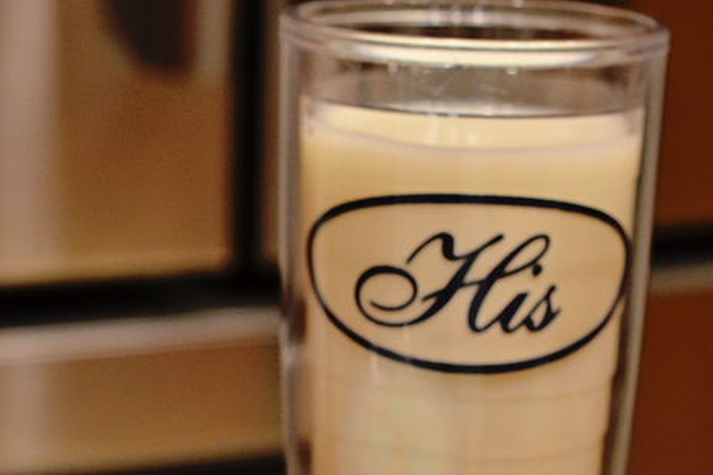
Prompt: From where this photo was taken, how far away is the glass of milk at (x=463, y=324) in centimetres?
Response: 47.5 cm.

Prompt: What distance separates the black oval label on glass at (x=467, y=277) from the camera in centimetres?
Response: 47.0 cm.

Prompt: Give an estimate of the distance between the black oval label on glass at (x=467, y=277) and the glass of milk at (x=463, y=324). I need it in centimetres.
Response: 1.1 cm.

